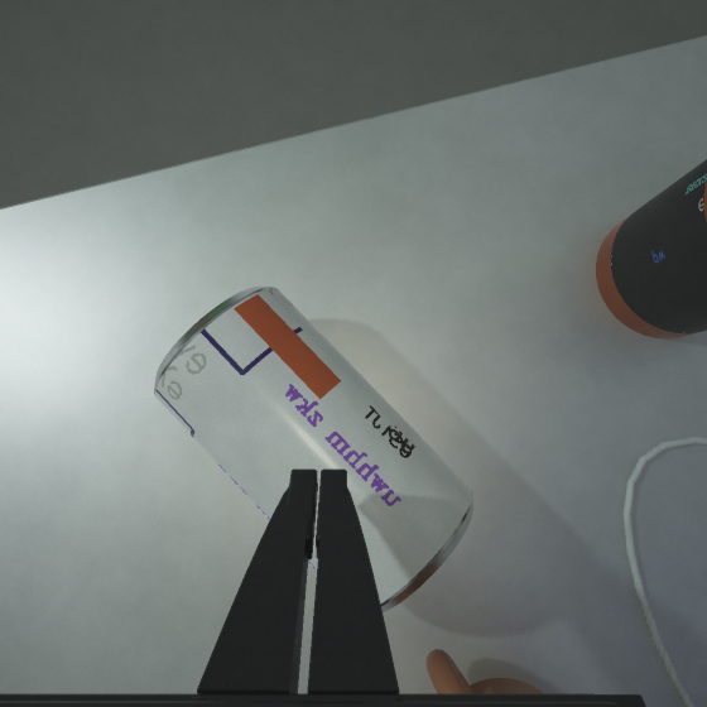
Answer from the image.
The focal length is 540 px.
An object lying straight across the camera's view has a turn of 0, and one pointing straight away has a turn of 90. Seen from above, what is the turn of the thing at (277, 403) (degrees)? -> 46
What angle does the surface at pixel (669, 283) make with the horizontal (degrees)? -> 90
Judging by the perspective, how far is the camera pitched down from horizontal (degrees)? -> 82
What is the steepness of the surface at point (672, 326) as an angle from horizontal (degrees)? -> 90
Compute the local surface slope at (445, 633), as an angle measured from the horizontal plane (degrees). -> 0
